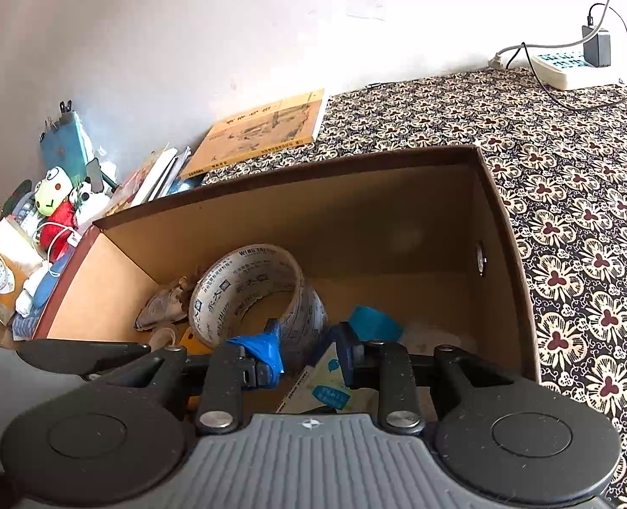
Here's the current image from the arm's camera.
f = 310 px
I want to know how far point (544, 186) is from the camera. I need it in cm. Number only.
23.7
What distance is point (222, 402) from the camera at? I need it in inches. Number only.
2.5
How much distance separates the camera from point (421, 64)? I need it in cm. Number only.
45.4
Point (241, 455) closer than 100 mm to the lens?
Yes.
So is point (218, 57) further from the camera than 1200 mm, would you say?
No.
